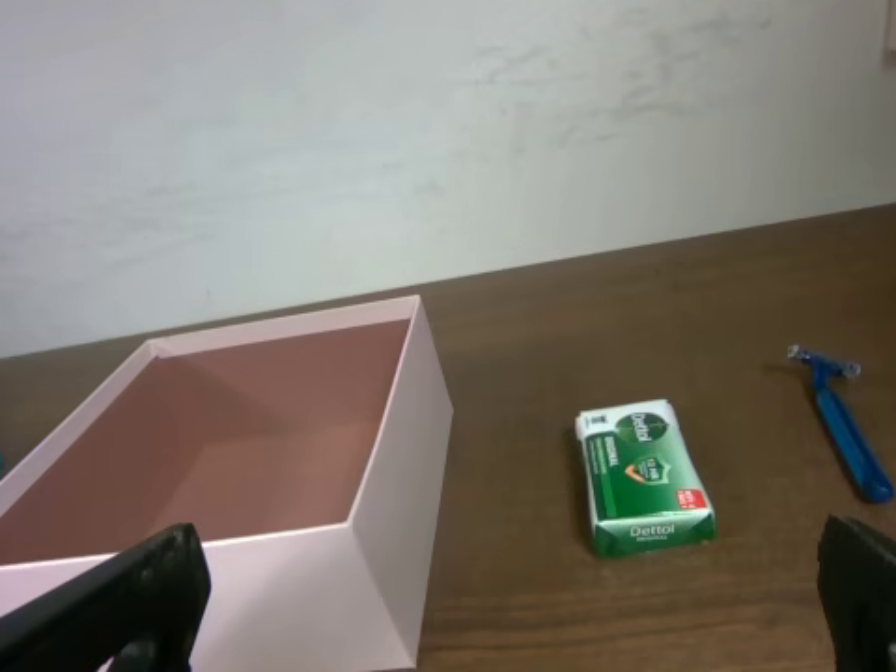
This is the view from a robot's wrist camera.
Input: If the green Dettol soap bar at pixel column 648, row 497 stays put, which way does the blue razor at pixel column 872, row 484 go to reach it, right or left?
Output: left
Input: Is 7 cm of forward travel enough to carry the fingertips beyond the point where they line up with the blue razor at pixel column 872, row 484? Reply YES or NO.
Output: NO.
